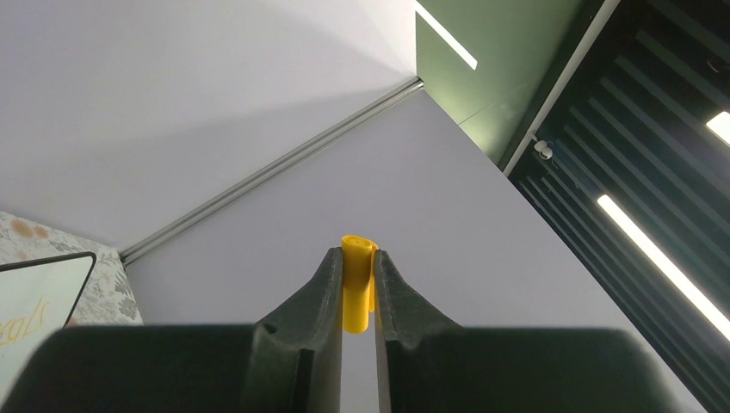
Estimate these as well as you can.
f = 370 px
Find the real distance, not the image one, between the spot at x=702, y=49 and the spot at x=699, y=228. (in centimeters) The estimated distance from the spot at x=699, y=228 to the spot at x=702, y=49 is 93.3 cm.
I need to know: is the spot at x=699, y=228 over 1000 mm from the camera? yes
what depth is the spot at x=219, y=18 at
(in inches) The camera sees the spot at x=219, y=18 at a depth of 24.0 in.
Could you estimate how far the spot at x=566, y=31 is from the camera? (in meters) The camera sees the spot at x=566, y=31 at a depth of 1.898 m.
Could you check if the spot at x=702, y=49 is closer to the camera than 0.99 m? no
